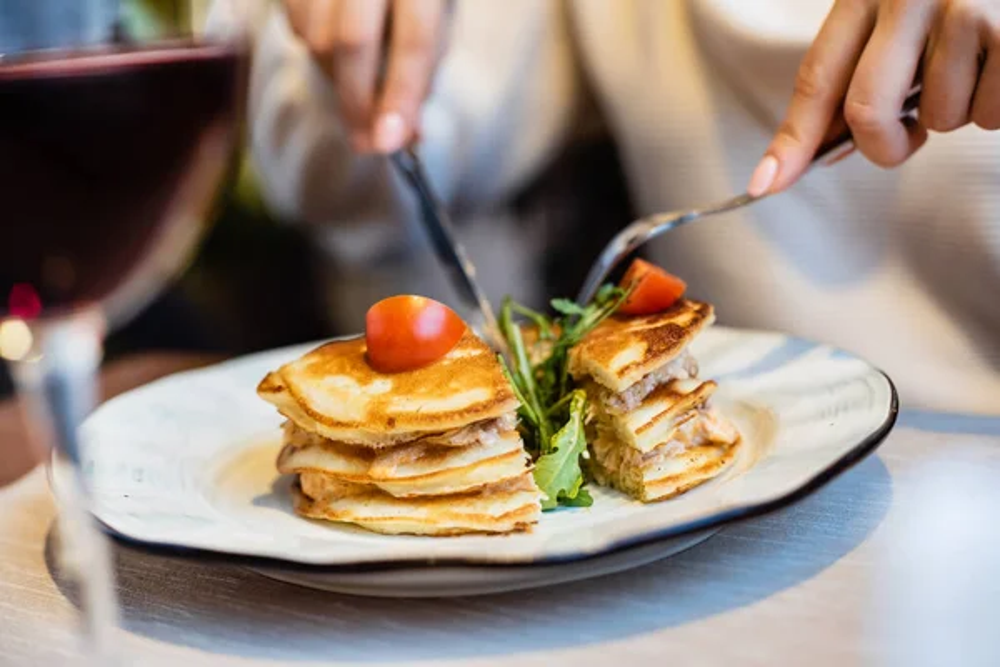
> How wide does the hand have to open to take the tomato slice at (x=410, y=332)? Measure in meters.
Around 0.030 metres
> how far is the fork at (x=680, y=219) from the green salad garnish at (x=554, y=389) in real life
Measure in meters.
Around 0.078 metres
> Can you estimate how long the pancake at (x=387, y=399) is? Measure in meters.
Around 0.074 metres
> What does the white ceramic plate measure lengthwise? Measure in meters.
Around 0.249 metres
